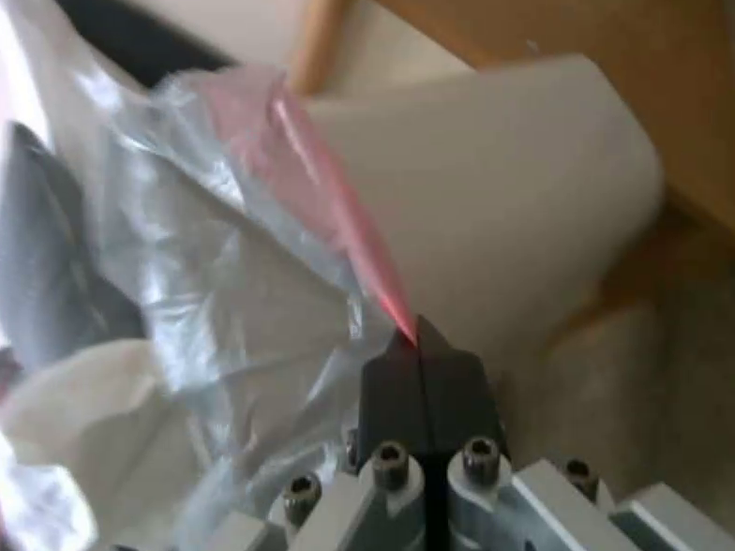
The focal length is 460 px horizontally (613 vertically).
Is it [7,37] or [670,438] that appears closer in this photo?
[670,438]

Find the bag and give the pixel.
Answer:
[212, 242]

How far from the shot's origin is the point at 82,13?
2.417 ft

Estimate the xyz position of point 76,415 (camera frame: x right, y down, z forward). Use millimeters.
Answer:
(-283, 102, 446)

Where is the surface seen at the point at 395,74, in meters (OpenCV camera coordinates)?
(0.021, -0.112, 0.340)

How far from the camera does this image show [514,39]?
0.339 metres

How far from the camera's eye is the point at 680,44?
1.495 ft

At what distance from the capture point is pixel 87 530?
41.5 cm

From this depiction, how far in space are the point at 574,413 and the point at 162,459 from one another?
1.646ft

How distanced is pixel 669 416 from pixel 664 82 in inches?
9.92

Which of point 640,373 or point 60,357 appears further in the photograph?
point 60,357

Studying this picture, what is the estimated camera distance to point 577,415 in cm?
57.3

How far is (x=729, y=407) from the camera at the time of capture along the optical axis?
410 millimetres

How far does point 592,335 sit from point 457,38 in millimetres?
390

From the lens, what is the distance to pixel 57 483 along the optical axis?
423 mm

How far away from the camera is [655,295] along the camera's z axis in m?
0.499

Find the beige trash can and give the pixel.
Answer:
(493, 213)

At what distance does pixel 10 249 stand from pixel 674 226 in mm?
859

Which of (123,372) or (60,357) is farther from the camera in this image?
(60,357)
